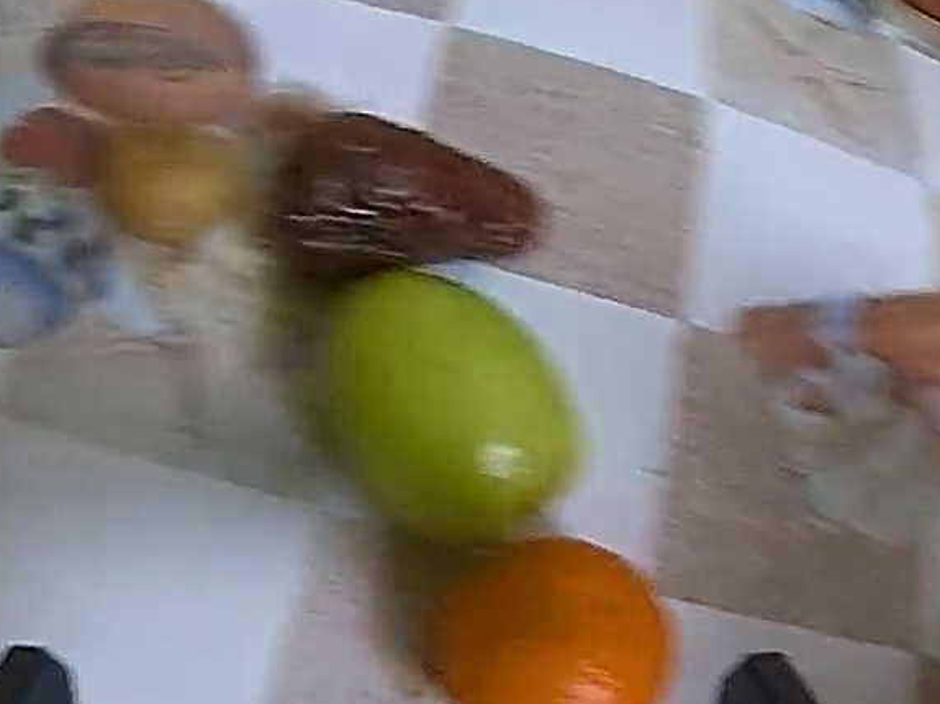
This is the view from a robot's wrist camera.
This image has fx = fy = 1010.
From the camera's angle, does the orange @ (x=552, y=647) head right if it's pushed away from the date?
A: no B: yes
B
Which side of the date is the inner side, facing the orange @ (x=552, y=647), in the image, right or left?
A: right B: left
A
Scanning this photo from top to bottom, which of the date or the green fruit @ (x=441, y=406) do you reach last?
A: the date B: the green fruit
B
